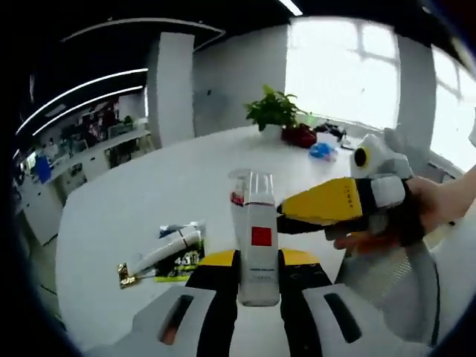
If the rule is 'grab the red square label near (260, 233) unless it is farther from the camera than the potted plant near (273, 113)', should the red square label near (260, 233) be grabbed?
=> Yes
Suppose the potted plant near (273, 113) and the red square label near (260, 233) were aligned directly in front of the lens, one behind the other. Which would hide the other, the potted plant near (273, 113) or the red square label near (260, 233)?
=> The red square label
